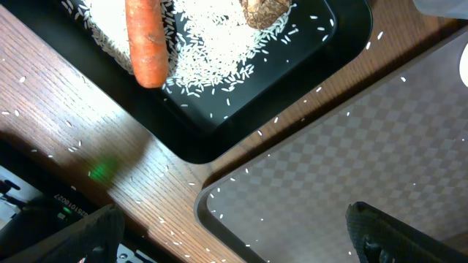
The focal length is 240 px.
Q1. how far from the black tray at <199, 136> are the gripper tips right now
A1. The gap is 15.4cm.

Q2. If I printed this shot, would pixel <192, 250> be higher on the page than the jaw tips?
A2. No.

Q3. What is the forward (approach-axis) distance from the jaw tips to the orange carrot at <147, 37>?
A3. 11.7cm.

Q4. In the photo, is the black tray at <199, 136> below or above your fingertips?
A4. The black tray at <199, 136> appears above the fingertips in the photo.

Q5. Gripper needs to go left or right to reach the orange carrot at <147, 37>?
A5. The orange carrot at <147, 37>? left.

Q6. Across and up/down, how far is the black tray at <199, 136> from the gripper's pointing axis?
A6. Aligning the claw with the black tray at <199, 136> in the gripper frame takes 3.7cm to the left and 3.8cm down.

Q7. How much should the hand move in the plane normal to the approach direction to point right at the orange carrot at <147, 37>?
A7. Move the gripper 6.5cm to the left and 5.8cm up.

